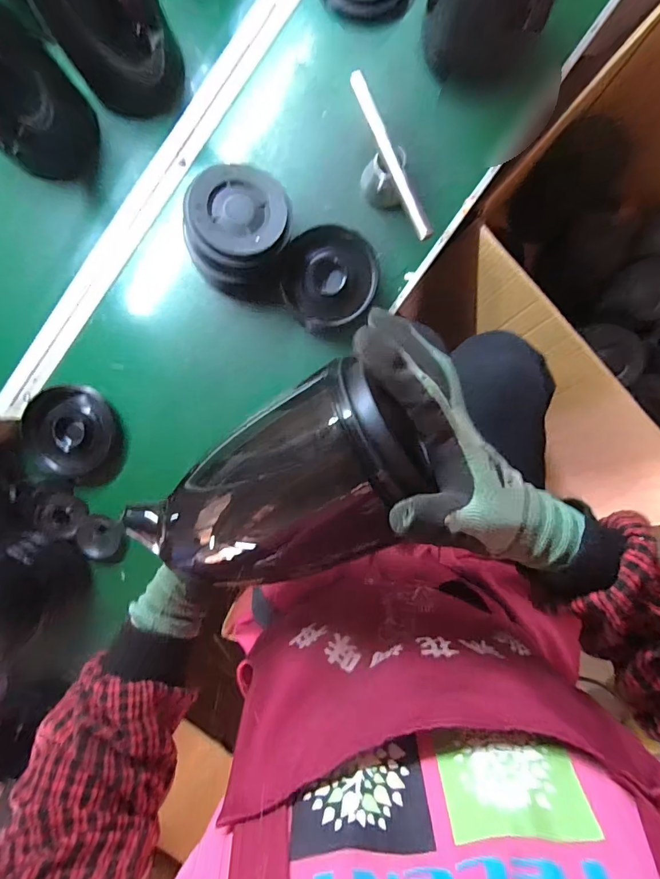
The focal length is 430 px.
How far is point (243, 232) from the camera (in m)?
0.469
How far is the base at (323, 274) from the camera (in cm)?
53.9
